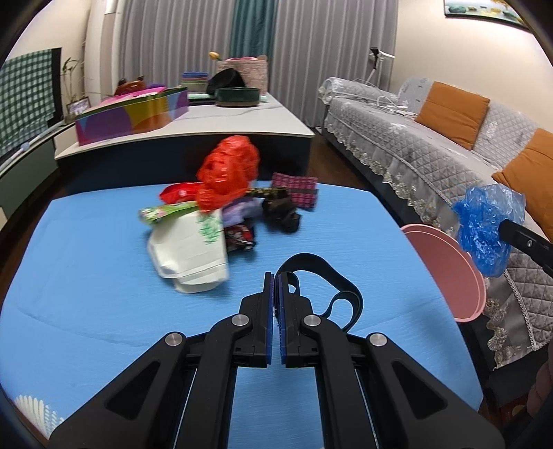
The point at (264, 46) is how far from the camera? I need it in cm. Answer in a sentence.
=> From the viewpoint of this photo, the point at (264, 46) is 146.2 cm away.
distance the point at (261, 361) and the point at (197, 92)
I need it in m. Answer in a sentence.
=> A straight line from the point at (261, 361) to the point at (197, 92) would be 0.877 m long.
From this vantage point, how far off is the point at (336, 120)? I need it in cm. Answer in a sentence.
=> Relative to the camera, the point at (336, 120) sits at a depth of 135.0 cm.
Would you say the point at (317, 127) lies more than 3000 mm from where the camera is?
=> No
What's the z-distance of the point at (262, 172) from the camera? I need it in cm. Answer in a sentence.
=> Along the camera's viewing axis, the point at (262, 172) is 37.7 cm out.
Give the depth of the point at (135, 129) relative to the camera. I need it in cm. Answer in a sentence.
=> Relative to the camera, the point at (135, 129) sits at a depth of 31.6 cm.
